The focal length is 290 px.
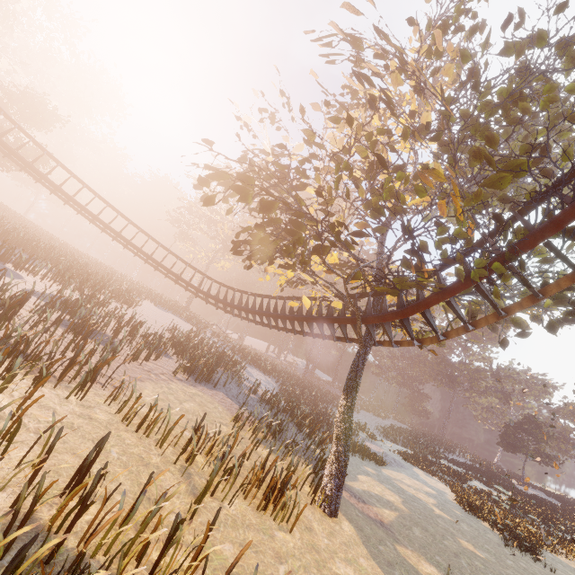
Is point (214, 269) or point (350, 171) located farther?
point (214, 269)

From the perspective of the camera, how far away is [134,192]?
74500 mm

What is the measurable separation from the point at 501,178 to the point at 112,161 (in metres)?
85.9

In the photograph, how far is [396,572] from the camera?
29.3 ft

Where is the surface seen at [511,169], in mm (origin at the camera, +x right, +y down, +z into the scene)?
(5397, -2844, 6922)

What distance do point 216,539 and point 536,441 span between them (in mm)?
50131

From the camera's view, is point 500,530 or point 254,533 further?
point 500,530

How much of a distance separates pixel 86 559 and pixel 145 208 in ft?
271

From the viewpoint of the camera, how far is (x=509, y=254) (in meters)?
7.04

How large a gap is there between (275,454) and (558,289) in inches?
450

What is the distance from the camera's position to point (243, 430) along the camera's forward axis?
41.6ft

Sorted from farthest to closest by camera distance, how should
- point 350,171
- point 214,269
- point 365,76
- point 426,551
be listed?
point 214,269
point 426,551
point 365,76
point 350,171

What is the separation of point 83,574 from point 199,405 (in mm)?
8386

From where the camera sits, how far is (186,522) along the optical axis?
19.7 ft

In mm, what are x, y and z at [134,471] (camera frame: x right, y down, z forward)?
(-3457, 4146, 6488)

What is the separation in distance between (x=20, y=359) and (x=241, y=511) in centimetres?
634

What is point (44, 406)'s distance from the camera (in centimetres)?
671

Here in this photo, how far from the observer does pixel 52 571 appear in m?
3.83

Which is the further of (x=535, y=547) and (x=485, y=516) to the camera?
(x=485, y=516)

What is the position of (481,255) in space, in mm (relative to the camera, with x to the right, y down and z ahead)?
(4969, -819, 7379)

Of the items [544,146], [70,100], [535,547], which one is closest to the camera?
[544,146]

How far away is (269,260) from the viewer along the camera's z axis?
36.2ft

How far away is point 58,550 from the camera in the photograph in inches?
162
